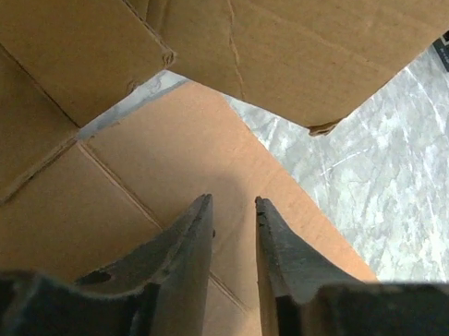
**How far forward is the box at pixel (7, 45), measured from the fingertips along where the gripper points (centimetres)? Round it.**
2 cm from the fingertips.

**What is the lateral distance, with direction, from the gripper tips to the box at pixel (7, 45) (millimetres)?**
It comes to 70 mm to the left.

